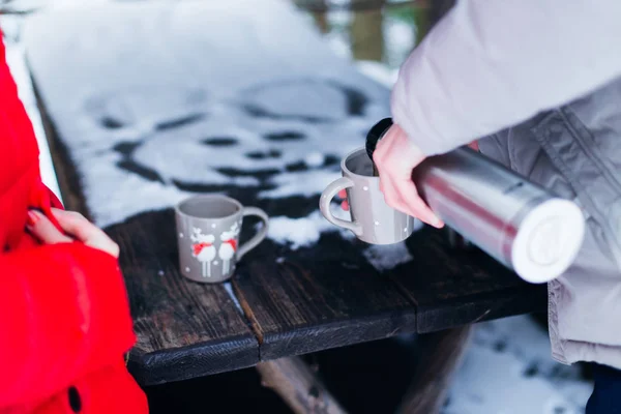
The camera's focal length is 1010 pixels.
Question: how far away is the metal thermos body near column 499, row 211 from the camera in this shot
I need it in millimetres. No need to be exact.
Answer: about 947 millimetres

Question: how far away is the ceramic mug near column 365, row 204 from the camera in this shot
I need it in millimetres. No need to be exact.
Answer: about 1188 millimetres

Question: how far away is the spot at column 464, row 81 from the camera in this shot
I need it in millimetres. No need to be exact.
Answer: about 949 millimetres

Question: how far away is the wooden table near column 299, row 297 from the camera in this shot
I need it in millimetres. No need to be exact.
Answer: about 1246 millimetres

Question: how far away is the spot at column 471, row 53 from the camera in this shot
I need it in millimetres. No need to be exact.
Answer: about 943 millimetres

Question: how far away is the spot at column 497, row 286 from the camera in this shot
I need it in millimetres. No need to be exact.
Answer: about 1271 millimetres

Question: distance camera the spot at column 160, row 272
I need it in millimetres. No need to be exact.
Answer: about 1307 millimetres

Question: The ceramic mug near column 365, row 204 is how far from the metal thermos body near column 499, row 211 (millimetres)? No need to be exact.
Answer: about 266 millimetres

